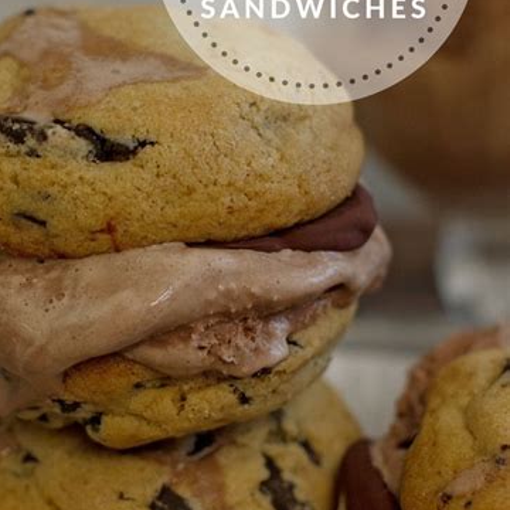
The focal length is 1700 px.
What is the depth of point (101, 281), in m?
0.270
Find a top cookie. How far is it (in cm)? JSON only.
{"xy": [116, 143], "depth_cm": 27.4}
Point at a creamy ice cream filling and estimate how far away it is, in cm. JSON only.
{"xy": [94, 308], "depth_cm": 26.8}
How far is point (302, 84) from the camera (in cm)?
29.3
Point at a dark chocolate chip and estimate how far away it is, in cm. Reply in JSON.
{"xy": [105, 143], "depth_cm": 27.4}
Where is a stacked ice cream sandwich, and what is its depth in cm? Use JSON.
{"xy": [115, 394], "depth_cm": 27.7}
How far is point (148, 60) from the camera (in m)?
0.285
